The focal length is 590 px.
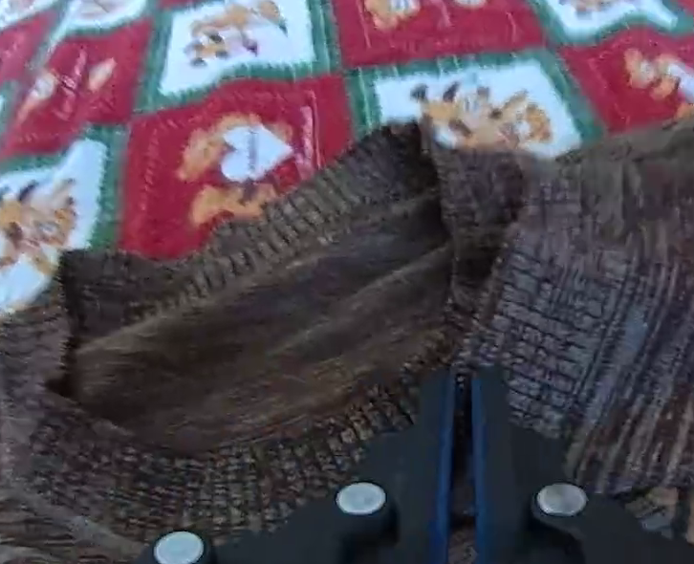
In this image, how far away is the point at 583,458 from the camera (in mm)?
118

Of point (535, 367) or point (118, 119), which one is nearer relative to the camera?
point (535, 367)

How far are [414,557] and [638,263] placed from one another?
94mm

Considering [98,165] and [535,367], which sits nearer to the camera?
[535,367]

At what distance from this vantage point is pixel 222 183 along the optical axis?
8.15 inches

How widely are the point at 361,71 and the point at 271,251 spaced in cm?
10.9

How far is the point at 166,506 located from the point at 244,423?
0.03 m

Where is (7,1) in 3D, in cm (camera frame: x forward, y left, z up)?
(38.0, 29.3, 21.5)

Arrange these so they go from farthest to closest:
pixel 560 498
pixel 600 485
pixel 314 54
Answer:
pixel 314 54 > pixel 600 485 > pixel 560 498

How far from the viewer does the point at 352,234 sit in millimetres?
166

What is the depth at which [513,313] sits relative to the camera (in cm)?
13.2

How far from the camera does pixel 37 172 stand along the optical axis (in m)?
0.23

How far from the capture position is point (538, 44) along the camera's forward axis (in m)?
0.24

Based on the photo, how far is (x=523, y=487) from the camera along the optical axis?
0.262ft

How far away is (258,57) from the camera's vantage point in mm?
250

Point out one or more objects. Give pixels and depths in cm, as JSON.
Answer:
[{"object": "quilt", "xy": [250, 43], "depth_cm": 25.8}]

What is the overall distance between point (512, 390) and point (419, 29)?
189mm

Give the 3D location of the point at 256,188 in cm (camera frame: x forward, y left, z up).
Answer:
(20.3, 3.2, 3.2)
